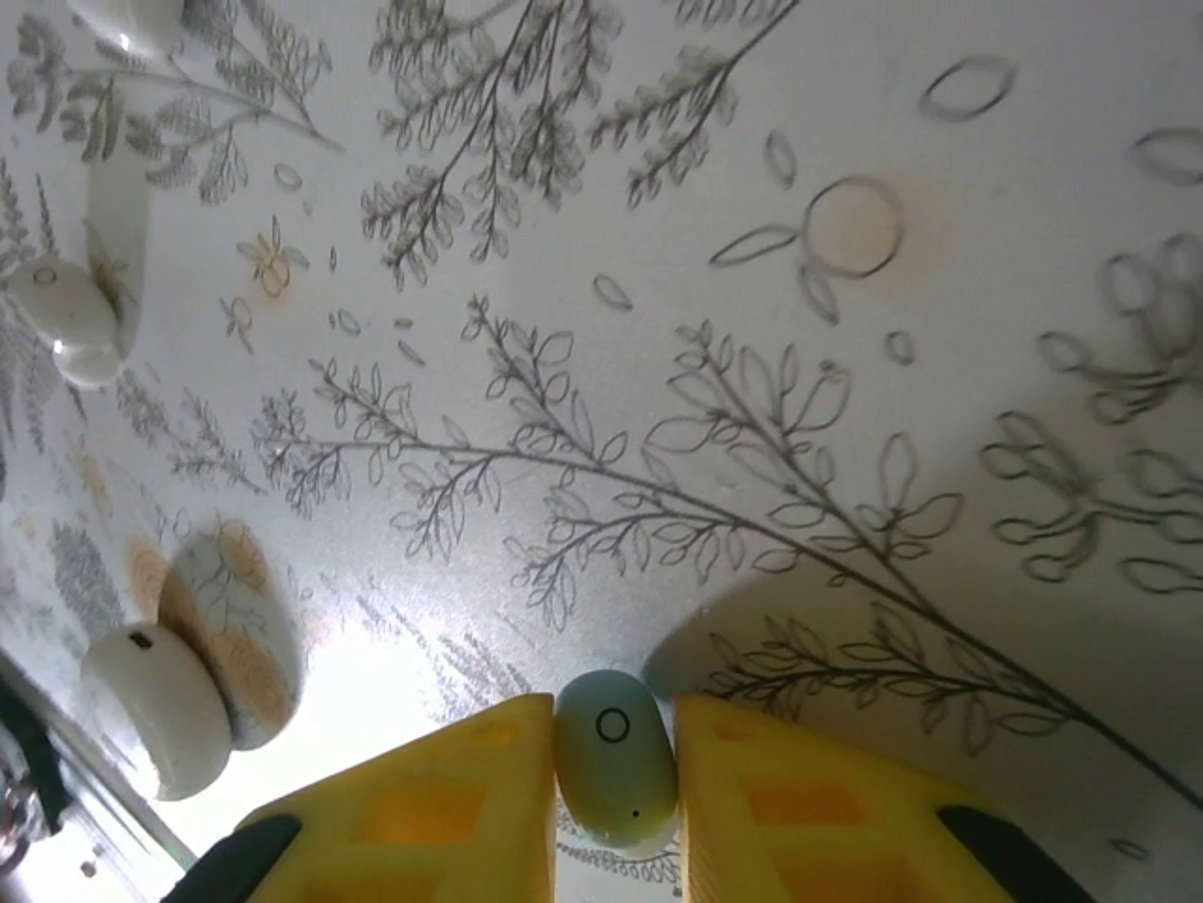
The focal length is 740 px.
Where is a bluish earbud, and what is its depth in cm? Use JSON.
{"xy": [615, 744], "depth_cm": 8.8}
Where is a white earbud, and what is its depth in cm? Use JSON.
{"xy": [76, 311], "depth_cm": 15.1}
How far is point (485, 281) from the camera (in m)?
0.095
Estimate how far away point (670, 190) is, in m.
0.076
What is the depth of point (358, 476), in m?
0.125
